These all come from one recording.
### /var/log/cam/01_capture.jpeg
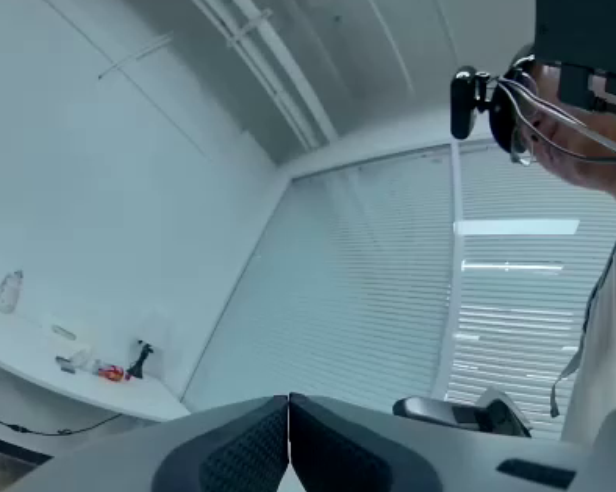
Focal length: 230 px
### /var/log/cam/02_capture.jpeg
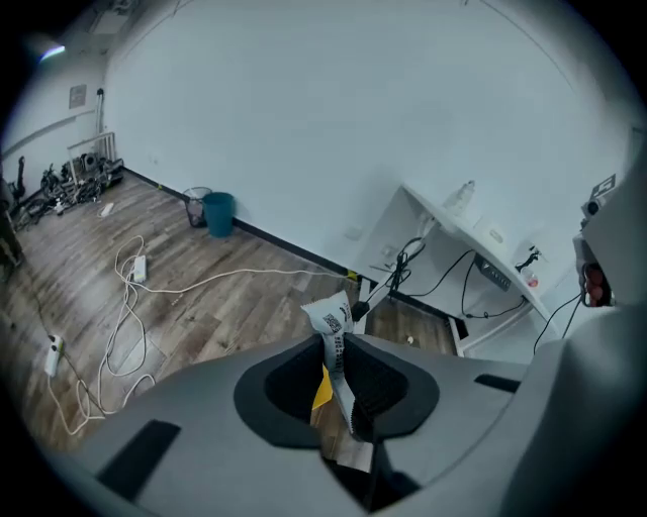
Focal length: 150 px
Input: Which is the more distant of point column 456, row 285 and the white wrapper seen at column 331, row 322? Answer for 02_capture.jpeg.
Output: point column 456, row 285
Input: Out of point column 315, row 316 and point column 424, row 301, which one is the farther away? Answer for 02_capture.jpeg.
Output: point column 424, row 301
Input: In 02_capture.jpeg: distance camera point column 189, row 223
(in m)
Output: 1.08
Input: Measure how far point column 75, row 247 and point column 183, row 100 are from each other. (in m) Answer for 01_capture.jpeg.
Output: 1.15
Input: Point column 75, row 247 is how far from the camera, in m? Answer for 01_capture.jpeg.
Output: 0.87
